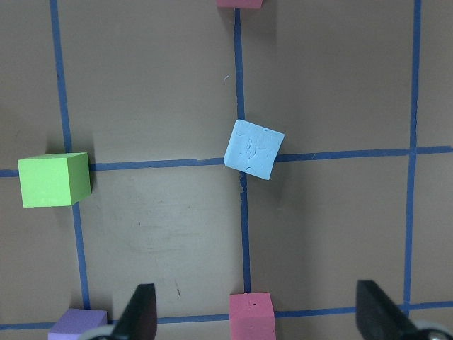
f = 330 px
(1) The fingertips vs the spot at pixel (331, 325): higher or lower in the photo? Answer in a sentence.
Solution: The fingertips are higher in the photo.
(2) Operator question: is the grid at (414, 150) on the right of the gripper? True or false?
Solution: true
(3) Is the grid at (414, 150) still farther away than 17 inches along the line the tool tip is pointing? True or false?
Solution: false
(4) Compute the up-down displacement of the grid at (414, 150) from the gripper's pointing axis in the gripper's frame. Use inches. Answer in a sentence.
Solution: On the wrist cam picture, the grid at (414, 150) is away from where the fingers aim, vertically, by 2.1 inches up.
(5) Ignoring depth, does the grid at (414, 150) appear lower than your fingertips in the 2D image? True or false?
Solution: False.
